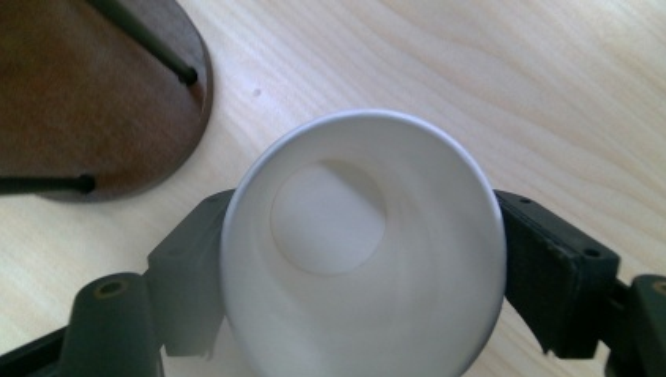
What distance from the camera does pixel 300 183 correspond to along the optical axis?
16.0 centimetres

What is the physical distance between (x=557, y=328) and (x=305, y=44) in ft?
0.49

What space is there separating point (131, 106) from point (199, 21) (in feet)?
0.17

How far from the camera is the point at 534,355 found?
166mm

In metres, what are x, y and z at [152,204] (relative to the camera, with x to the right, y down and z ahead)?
(-0.084, 0.007, 0.158)

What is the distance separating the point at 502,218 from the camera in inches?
3.36

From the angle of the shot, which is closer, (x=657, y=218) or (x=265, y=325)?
(x=265, y=325)

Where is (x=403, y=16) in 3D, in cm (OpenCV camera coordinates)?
(3.4, -8.4, 16.7)

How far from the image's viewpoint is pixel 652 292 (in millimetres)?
60

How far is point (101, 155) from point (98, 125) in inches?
0.51

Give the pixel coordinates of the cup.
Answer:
(330, 213)

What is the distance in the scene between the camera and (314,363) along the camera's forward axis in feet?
0.28

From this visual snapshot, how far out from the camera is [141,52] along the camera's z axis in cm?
14.8

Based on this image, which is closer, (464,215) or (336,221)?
(464,215)

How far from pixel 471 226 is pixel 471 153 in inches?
3.48

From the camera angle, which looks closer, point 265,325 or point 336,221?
point 265,325

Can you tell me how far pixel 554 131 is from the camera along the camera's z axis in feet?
0.56

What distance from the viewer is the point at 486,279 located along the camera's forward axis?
83mm
